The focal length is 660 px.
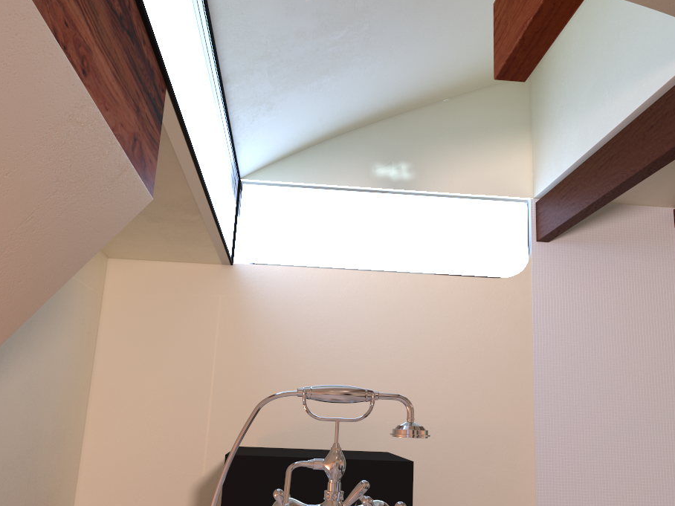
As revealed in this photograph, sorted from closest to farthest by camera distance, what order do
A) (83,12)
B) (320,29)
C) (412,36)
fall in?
(83,12), (320,29), (412,36)

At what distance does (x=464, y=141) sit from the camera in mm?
4763

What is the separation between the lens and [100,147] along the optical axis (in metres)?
1.47

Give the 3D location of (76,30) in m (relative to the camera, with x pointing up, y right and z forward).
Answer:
(0.41, -0.48, 1.23)

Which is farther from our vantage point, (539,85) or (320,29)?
(539,85)

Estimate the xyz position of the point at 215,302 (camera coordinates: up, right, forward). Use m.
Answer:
(-0.32, -0.79, 4.27)

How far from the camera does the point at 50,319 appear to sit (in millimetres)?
3339

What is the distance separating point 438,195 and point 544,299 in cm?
101

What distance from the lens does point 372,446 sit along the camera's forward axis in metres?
4.12

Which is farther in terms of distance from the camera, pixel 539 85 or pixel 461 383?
pixel 539 85

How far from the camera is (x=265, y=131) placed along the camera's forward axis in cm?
406

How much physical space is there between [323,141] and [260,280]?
1.10 m

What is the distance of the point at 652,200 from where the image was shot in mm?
4594

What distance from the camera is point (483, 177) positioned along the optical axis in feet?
15.4

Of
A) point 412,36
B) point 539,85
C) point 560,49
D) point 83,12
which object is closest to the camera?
point 83,12

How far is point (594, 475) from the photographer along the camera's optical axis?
164 inches

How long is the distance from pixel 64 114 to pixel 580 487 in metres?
3.97

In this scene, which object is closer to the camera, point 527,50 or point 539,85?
point 527,50

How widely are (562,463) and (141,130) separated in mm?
3546

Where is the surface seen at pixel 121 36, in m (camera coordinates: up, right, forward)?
(0.49, -0.49, 1.53)

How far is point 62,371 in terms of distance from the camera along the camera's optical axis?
3546mm

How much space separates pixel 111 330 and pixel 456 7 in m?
2.82

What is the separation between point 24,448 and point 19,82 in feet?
8.25
